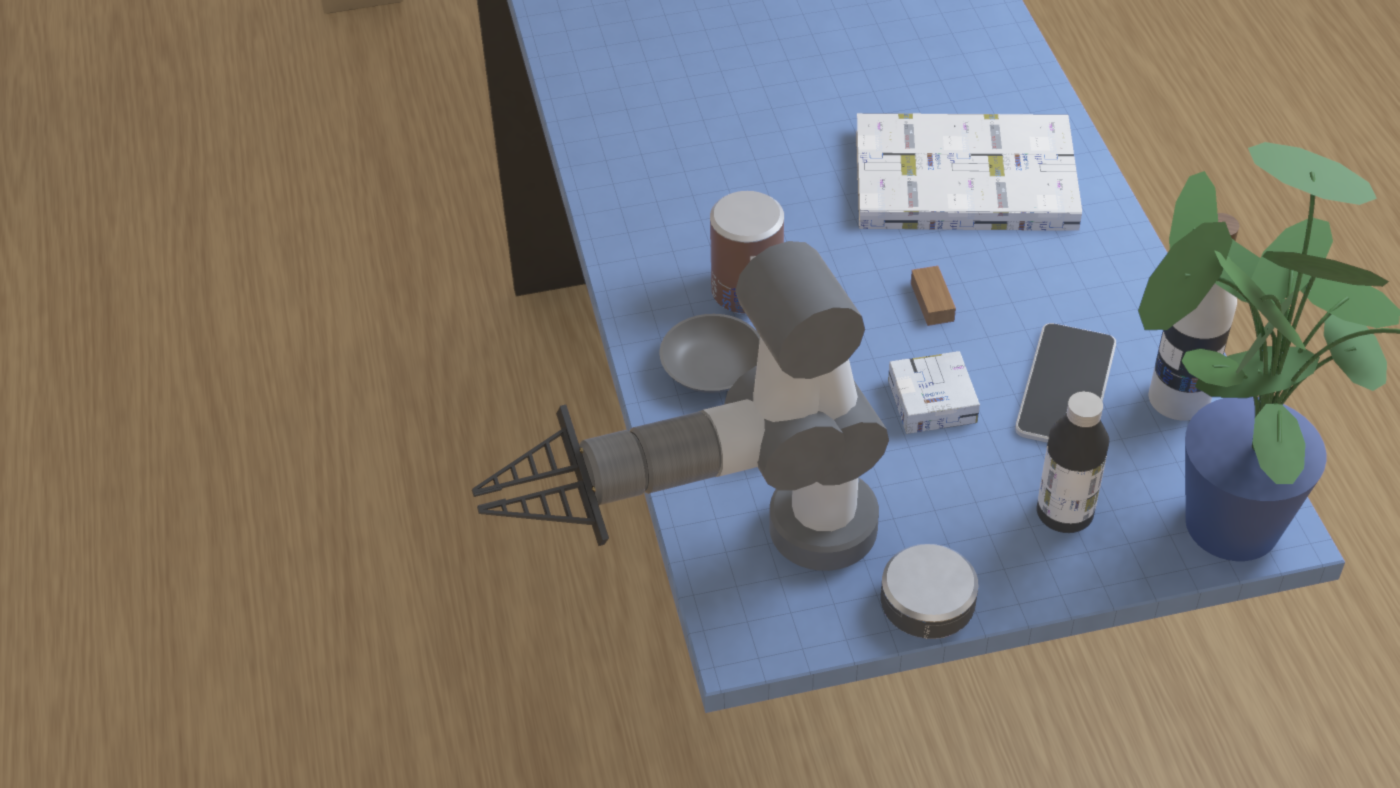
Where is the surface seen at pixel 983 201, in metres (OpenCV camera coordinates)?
(0.301, -0.204, 2.053)

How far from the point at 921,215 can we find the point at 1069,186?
164mm

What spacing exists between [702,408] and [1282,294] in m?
0.563

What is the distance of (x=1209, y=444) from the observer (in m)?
1.711

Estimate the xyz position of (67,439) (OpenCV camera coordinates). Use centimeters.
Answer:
(-99.7, 7.2, 305.1)

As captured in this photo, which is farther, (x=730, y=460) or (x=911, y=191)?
(x=911, y=191)

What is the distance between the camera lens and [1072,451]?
1709 millimetres

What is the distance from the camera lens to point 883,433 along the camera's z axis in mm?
1655

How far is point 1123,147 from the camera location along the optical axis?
11.375 ft

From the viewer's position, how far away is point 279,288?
3268 millimetres

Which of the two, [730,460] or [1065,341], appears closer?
[730,460]

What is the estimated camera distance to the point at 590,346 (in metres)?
3.164

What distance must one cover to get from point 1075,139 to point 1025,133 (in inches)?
2.70

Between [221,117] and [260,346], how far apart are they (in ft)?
1.990

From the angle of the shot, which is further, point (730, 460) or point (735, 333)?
point (735, 333)

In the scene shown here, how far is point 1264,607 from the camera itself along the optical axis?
2.790 m

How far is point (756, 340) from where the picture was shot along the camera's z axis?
193.2cm
